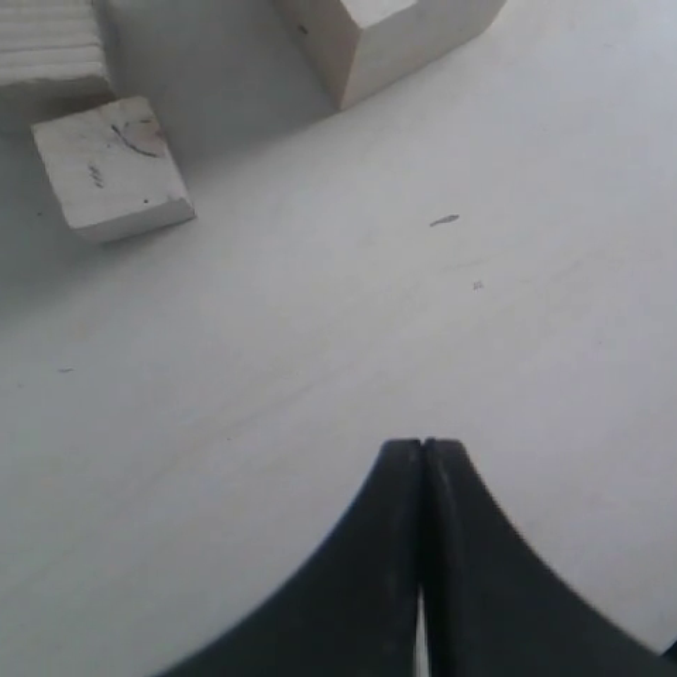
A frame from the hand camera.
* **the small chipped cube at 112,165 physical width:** 4 cm.
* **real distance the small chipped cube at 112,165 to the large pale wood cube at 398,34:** 11 cm.
